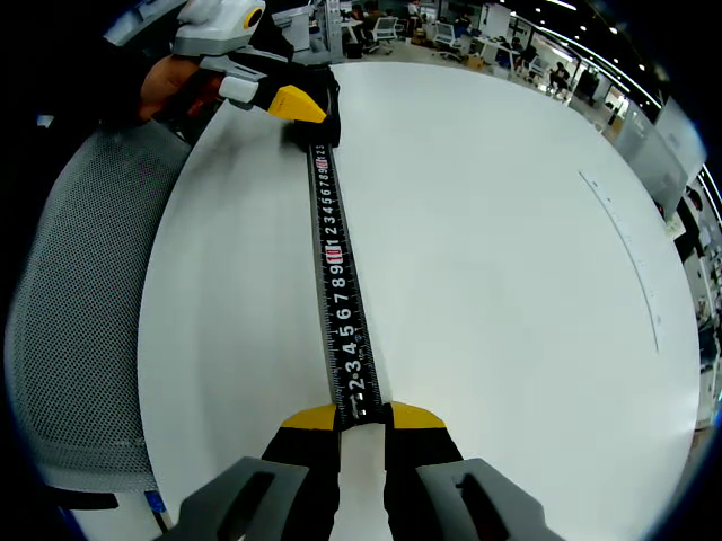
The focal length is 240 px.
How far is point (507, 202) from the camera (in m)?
0.186
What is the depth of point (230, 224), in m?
0.179
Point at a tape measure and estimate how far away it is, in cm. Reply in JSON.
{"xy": [350, 355], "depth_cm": 11.7}
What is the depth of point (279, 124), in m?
0.236
